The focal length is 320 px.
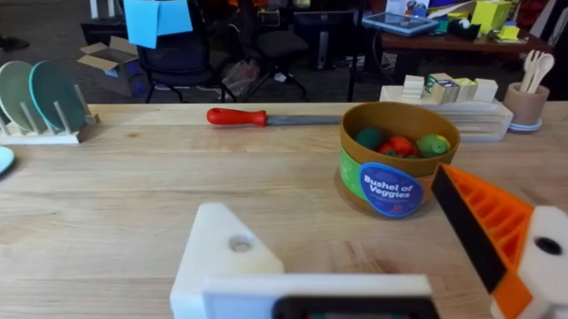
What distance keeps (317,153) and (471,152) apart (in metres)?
0.25

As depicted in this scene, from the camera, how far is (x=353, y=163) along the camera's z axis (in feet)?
1.23

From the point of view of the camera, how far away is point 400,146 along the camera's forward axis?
41.2 centimetres

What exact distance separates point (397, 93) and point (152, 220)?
0.45 metres

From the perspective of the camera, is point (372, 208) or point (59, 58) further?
point (59, 58)

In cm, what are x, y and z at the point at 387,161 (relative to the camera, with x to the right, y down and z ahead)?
(11.2, -0.1, 34.1)

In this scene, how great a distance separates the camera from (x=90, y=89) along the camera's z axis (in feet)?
9.21

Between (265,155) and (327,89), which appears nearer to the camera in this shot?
(265,155)

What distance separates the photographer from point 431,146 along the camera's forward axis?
0.35 metres

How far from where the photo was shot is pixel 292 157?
1.663ft

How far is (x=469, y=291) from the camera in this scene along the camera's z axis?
321 millimetres

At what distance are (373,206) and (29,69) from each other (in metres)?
0.55

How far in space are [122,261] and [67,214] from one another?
0.390 feet

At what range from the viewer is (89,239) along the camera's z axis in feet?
1.23

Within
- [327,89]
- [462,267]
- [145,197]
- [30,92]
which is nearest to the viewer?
[462,267]

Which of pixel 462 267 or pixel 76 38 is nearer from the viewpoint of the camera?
pixel 462 267

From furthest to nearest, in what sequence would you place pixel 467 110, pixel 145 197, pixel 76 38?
1. pixel 76 38
2. pixel 467 110
3. pixel 145 197

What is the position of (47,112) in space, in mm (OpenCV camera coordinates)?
(-360, -78, 497)

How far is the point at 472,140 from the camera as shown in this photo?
0.54 meters

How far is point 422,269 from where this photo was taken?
341 millimetres

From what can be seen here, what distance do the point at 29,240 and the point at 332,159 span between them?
0.40 m

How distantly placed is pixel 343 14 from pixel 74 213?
301.1 cm

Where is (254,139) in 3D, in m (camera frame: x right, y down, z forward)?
(-0.046, -0.039, 0.548)
